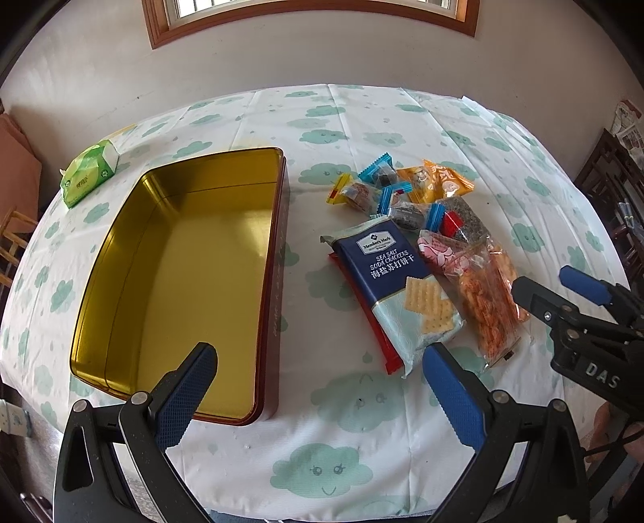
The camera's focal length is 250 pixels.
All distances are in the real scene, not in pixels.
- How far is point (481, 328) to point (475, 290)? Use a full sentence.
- Taking depth into account, point (481, 328) and point (475, 290) are 1.2 in apart.
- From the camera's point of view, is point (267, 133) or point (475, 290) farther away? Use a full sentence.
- Comparing how far point (475, 290) and point (267, 133) are from the camera, the farther is point (267, 133).
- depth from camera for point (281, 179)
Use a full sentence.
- The distance from the camera to point (281, 179) is 7.9 in.
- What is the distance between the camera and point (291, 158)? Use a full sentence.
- The camera sees point (291, 158) at a depth of 11.5 in.
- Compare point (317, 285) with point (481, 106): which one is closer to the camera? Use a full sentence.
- For point (317, 285) versus point (481, 106), closer to the camera is point (317, 285).
